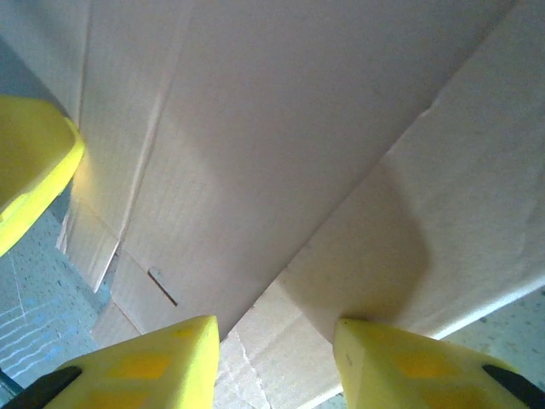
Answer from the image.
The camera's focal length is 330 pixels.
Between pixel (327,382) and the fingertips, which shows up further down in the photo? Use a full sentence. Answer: Pixel (327,382) is further down in the photo.
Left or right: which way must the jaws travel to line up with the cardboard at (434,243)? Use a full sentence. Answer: To grasp the cardboard at (434,243), the jaws have to slide right.
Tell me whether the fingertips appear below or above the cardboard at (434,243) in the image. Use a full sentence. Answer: In the image, the fingertips are below the cardboard at (434,243).
